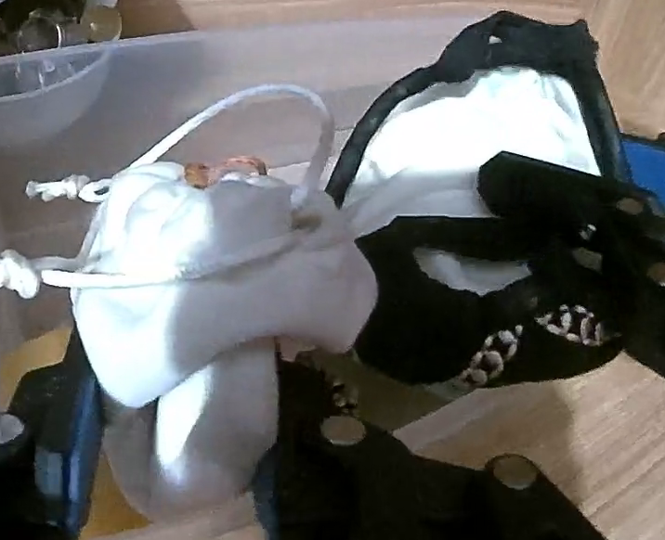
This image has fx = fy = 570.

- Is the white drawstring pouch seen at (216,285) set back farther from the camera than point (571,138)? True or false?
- false
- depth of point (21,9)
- about 7.3 in
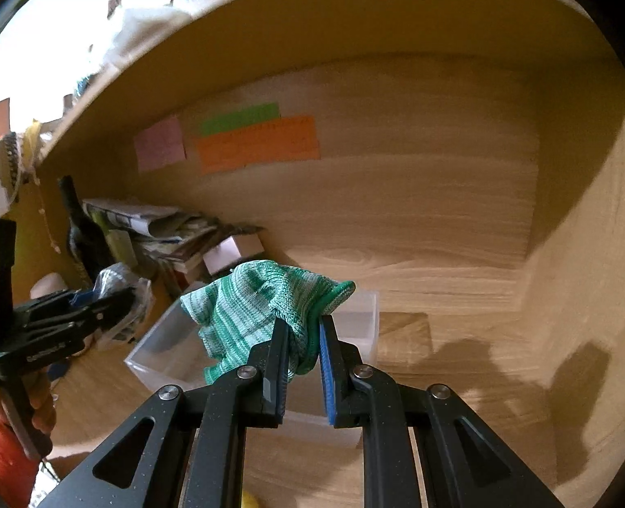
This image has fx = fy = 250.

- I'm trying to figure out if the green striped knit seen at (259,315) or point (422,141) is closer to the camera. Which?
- the green striped knit seen at (259,315)
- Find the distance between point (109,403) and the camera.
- about 8.4 in
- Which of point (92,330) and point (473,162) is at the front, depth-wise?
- point (92,330)
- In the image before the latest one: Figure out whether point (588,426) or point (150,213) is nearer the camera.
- point (150,213)
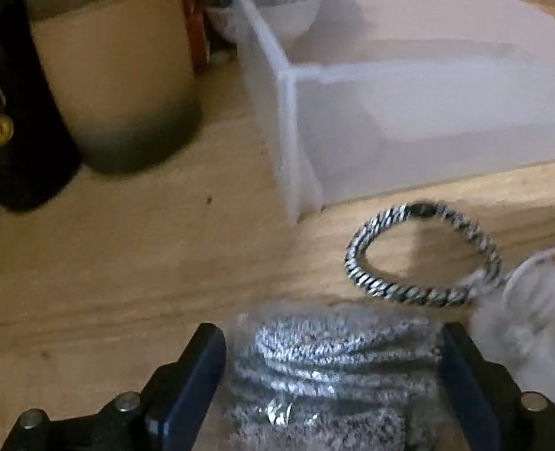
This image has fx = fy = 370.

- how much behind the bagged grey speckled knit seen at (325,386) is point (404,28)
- about 5.9 in
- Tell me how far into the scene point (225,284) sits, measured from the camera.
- about 6.0 in
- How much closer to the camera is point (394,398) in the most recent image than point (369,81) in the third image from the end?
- 5.9 in
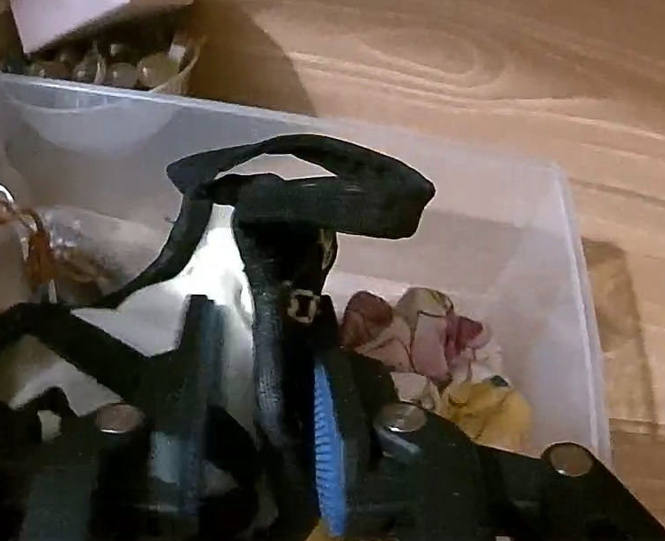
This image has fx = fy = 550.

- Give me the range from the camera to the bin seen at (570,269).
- about 6.1 in
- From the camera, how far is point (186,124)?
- about 7.8 in
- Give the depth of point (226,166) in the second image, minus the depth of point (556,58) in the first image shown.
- 8.2 in
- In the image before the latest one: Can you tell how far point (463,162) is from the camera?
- about 6.7 in
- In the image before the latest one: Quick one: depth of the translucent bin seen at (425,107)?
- about 5.3 in
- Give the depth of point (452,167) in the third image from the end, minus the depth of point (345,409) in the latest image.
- 7.2 in
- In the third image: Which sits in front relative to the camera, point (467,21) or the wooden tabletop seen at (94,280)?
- the wooden tabletop seen at (94,280)
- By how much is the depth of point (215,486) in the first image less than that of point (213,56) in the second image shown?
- 2.9 in
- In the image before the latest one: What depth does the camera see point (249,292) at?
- about 5.8 in
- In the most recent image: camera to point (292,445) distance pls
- about 3.9 in
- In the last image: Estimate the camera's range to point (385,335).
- about 5.8 in
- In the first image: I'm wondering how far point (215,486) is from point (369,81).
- about 7.9 in
